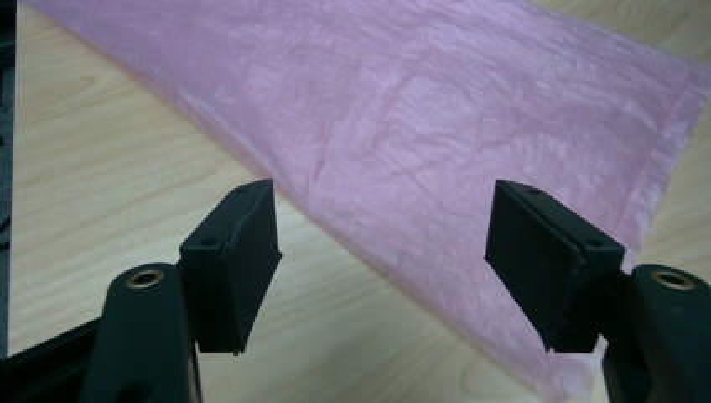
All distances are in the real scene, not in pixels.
1. Can you measure pixel [510, 340] to pixel [612, 26]? Answer in a sentence.
The real-world distance between pixel [510, 340] and pixel [612, 26] is approximately 8.9 inches.
2. In this picture, how far from the camera is pixel [612, 26]? Answer in a sentence.
The distance from the camera to pixel [612, 26] is 9.4 inches.
3. Does pixel [458, 51] appear deeper in the image than pixel [503, 313]? True or false?
True
